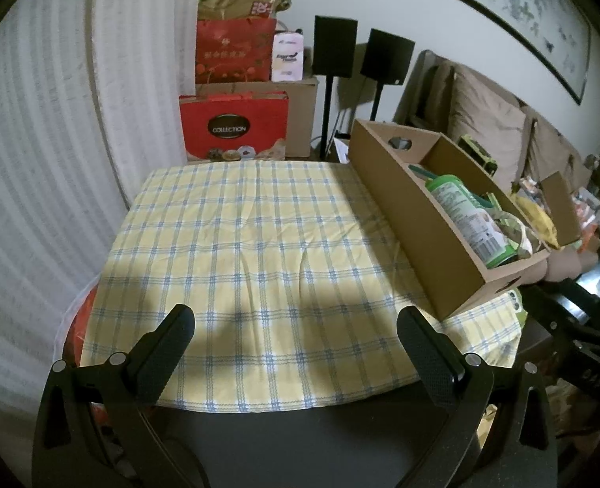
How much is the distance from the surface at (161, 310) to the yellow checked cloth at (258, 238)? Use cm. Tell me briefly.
15.2 cm

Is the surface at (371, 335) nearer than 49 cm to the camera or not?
yes

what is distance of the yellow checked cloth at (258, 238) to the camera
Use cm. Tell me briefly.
The yellow checked cloth at (258, 238) sits about 31.3 cm away.

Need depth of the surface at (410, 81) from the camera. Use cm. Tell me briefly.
Looks like 90.6 cm.

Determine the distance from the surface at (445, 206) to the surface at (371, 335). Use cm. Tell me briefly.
Roughly 18.1 cm in a straight line.

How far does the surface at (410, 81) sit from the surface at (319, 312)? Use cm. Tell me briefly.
Close to 120.0 cm.

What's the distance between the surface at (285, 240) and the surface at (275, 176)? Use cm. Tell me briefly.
Roughly 14.8 cm.

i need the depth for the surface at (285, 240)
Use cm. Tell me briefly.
Maybe 31.6 cm.

